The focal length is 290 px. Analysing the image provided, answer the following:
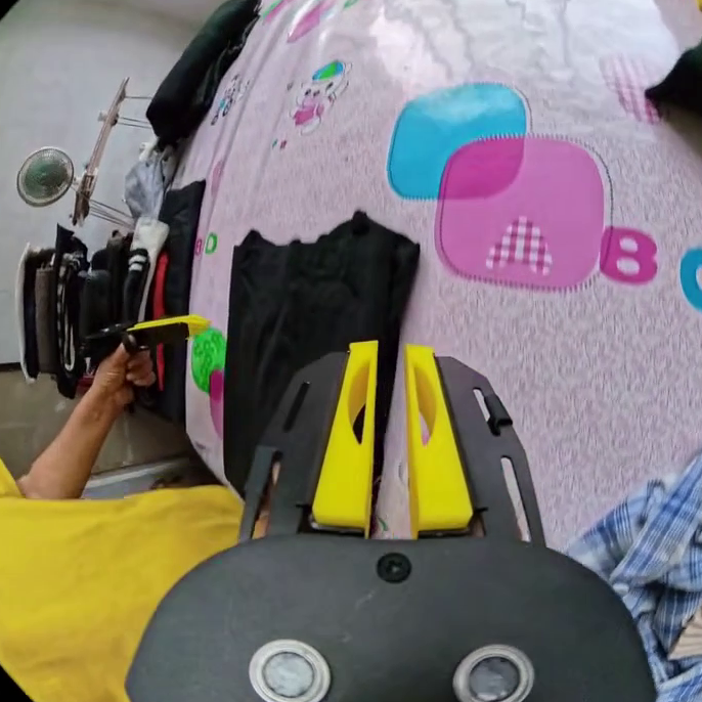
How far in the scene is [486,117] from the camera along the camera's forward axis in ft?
0.563

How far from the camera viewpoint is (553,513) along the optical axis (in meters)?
0.164

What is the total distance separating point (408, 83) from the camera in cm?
21.5

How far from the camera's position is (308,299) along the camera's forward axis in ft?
0.988

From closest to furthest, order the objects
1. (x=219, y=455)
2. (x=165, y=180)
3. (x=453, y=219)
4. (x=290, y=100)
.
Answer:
(x=453, y=219)
(x=290, y=100)
(x=219, y=455)
(x=165, y=180)

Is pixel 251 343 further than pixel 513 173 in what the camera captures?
Yes

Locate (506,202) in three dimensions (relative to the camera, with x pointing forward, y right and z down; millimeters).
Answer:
(173, 111, -109)

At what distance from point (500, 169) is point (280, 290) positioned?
258 mm

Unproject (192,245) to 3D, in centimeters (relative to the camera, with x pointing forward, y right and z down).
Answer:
(55.1, -34.6, -22.2)

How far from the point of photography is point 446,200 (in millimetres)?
204

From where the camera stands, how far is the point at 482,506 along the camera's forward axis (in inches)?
2.27

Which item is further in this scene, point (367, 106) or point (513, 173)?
point (367, 106)

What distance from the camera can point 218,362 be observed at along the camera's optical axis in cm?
46.2

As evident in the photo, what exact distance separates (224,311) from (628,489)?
53.2 cm

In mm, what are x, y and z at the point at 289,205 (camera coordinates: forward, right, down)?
(332, -82, -181)

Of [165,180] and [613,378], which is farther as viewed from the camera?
[165,180]

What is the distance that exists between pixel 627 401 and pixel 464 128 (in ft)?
0.808

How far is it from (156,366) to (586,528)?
0.789 metres

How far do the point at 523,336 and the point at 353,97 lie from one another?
328 millimetres

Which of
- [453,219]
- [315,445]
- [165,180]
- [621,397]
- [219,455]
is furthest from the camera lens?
[165,180]

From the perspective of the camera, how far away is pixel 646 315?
11.7cm

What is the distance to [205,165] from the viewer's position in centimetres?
56.6

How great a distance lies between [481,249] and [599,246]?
0.280ft
